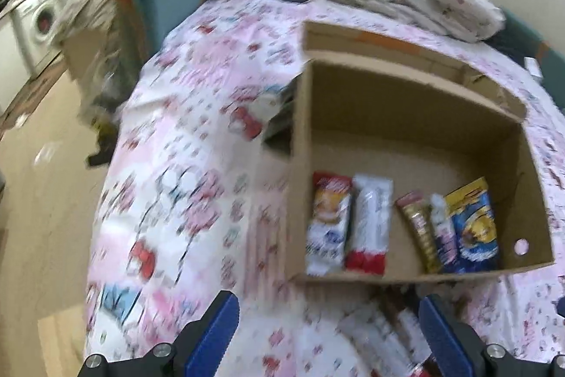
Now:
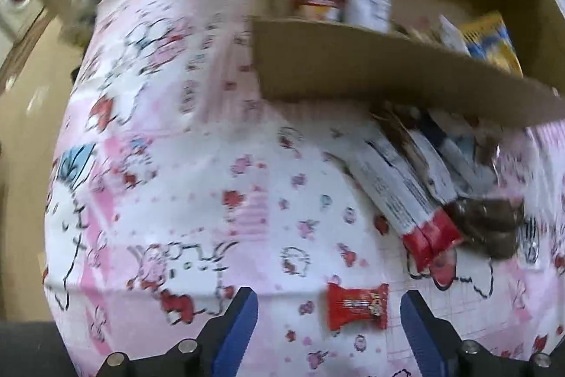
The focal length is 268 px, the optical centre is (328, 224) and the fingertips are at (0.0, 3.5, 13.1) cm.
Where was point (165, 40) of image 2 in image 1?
[198, 195]
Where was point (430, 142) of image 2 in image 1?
[414, 318]
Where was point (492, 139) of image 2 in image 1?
[465, 297]
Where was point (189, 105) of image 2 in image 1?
[230, 281]
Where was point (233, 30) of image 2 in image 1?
[258, 202]
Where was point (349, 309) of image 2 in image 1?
out of view
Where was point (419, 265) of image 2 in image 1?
out of view
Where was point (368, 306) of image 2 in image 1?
out of view
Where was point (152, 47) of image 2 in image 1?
[186, 201]
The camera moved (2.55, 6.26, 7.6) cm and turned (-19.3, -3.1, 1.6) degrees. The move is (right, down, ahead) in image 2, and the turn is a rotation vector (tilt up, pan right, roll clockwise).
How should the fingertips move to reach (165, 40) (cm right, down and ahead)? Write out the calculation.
Same point in image 1: (198, 195)
Lens distortion: too large to triangulate
Depth by eye ≈ 17.2 cm
Right of the camera ≈ -15.4 cm
Down from the camera ≈ -17.4 cm
From the fingertips = (right, down, depth) - fingertips = (-15.4, -17.4, 17.2) - (0.0, 3.5, 13.1) = (-15.4, -20.9, 4.1) cm
Between the fingers? no
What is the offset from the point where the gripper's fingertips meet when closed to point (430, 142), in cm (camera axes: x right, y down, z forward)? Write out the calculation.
Same point in image 1: (414, 318)
Lens distortion: too large to triangulate
Depth by eye ≈ 17.7 cm
Right of the camera ≈ 7.4 cm
Down from the camera ≈ -5.9 cm
From the fingertips = (right, down, depth) - fingertips = (7.4, -5.9, 17.7) - (0.0, 3.5, 13.1) = (7.4, -9.4, 4.6) cm
Between the fingers? no
